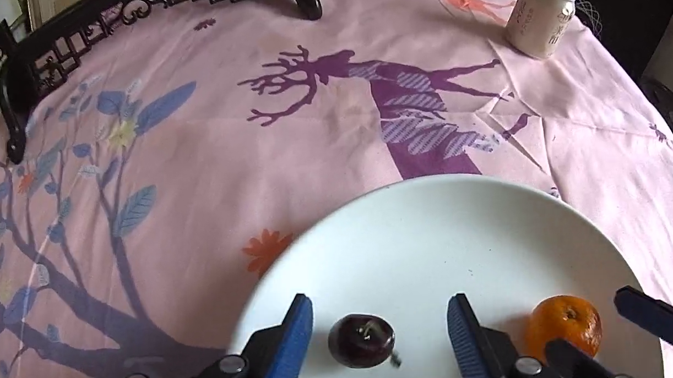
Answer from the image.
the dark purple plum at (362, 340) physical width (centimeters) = 3.1
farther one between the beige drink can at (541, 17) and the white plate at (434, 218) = beige drink can
